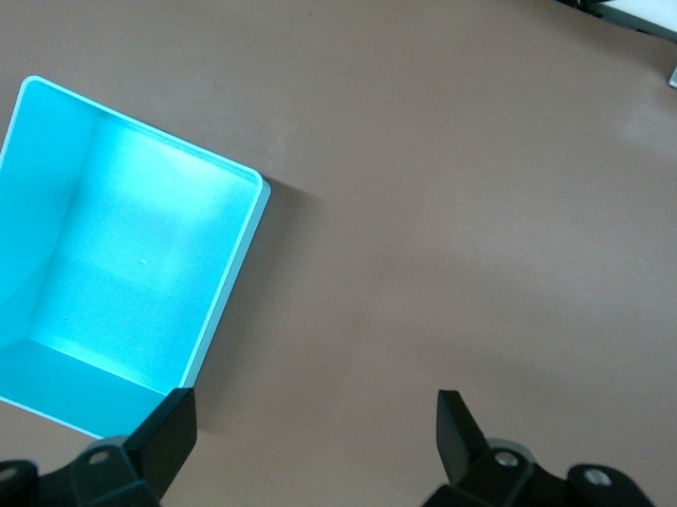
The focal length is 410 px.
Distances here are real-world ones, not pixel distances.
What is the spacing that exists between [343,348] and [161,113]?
35.4 cm

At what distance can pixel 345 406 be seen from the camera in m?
0.520

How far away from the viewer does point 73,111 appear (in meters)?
0.438

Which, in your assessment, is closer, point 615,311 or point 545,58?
point 545,58

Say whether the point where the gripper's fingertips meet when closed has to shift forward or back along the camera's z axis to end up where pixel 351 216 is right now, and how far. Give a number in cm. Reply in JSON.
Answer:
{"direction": "forward", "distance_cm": 32.3}

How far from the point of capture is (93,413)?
17.72 inches

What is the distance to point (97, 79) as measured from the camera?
0.472 m

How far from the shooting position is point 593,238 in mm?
485

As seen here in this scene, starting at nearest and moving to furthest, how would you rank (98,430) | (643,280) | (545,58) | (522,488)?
(522,488) < (98,430) < (545,58) < (643,280)

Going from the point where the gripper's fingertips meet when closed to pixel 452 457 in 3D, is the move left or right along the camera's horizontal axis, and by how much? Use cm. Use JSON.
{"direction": "right", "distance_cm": 4.5}

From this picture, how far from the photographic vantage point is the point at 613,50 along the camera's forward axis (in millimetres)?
457

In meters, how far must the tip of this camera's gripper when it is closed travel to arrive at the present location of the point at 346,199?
0.347

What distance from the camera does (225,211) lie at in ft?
1.601

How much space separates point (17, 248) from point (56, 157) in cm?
10.9

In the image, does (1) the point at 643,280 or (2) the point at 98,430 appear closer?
(2) the point at 98,430

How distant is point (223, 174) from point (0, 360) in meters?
0.331

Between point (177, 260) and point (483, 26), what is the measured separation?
0.448m

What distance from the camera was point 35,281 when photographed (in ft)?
1.611

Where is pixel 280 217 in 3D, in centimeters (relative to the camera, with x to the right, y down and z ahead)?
(-7.3, -4.9, 48.9)

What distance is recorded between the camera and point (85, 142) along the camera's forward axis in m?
0.474

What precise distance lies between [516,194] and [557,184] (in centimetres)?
4.9

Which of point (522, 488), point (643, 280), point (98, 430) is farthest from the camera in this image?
point (643, 280)

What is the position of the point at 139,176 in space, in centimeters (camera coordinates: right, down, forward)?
(-24.1, -9.7, 48.5)

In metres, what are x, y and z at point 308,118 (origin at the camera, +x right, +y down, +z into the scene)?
(-0.039, -0.161, 0.473)

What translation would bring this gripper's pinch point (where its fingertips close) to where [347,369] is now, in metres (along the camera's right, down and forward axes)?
(0.017, 0.077, 0.348)

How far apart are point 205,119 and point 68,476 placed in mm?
442
